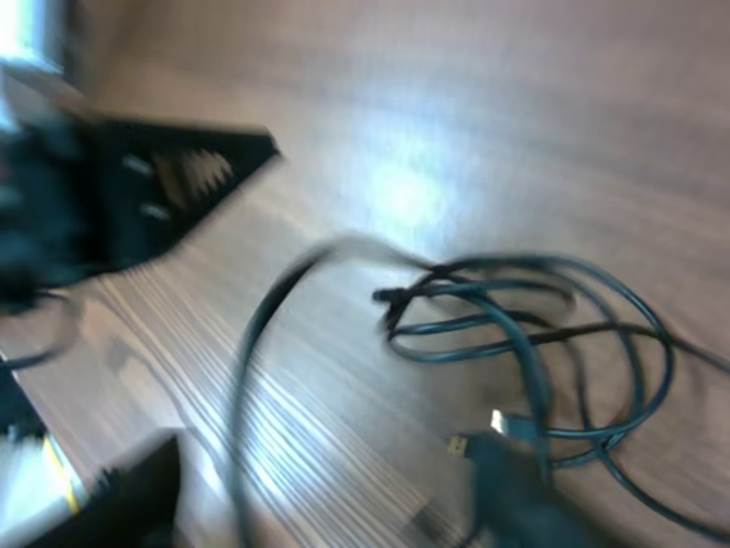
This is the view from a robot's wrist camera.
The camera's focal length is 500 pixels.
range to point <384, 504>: 40.0 cm
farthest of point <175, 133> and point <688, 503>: point <688, 503>
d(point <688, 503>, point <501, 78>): 32.9 cm
